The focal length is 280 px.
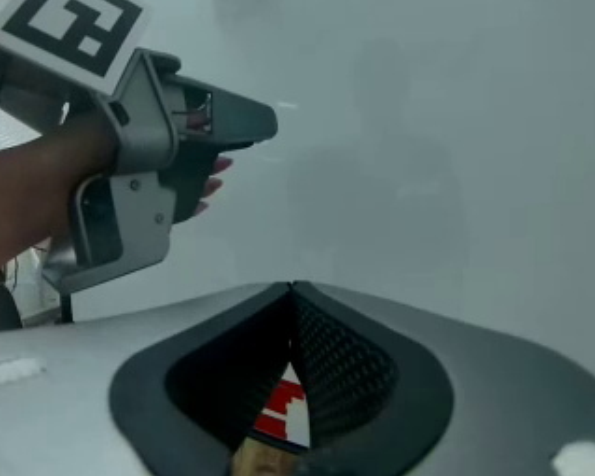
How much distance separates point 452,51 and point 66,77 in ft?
1.03

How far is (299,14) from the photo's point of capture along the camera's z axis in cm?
28.0

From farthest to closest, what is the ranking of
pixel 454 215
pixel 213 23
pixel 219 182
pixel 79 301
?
1. pixel 79 301
2. pixel 213 23
3. pixel 454 215
4. pixel 219 182

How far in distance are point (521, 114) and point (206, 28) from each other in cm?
44.6

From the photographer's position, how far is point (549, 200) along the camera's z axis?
20.8 cm

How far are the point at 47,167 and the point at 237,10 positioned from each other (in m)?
0.37

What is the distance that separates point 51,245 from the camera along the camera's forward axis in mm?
144

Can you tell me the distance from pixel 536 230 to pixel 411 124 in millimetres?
154

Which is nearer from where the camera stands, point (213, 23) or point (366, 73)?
point (366, 73)

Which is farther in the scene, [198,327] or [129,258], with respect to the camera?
[129,258]

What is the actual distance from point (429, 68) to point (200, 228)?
13.54 inches

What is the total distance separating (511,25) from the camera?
0.19m

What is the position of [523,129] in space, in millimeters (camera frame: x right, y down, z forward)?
(209, -84, 206)

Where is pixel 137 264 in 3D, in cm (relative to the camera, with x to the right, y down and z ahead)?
(-8.1, 1.7, 13.7)

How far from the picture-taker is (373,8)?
0.24 meters

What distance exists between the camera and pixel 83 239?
0.12m

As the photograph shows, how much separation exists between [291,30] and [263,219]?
242 mm

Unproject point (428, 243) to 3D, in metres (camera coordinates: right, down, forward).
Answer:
(0.122, 0.010, 0.261)

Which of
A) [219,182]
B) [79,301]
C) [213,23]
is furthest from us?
[79,301]

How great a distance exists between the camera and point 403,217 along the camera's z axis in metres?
0.27

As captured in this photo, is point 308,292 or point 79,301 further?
point 79,301

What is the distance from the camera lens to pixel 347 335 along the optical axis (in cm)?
8.4

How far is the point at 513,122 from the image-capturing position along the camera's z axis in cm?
20.9
